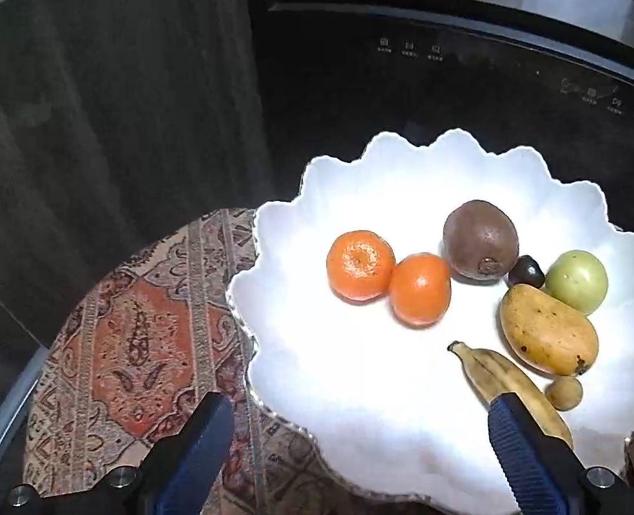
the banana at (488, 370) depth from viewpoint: 211 mm
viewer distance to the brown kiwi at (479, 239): 253 mm
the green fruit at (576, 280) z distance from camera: 224 mm
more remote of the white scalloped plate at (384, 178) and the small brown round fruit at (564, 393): the white scalloped plate
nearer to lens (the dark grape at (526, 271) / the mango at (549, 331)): the mango
